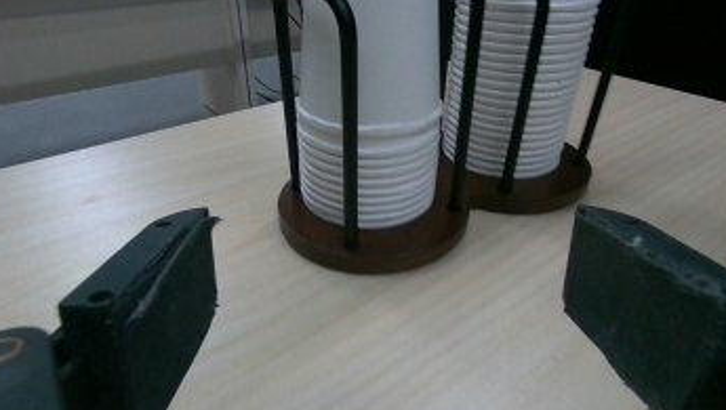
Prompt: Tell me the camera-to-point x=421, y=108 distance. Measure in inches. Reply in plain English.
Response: The depth of point x=421, y=108 is 8 inches.

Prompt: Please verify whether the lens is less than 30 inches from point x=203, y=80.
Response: no

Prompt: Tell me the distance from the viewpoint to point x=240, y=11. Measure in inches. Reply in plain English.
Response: The range from the camera to point x=240, y=11 is 59 inches.

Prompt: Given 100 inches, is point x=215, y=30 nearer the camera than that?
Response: yes

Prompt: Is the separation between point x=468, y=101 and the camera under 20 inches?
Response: yes

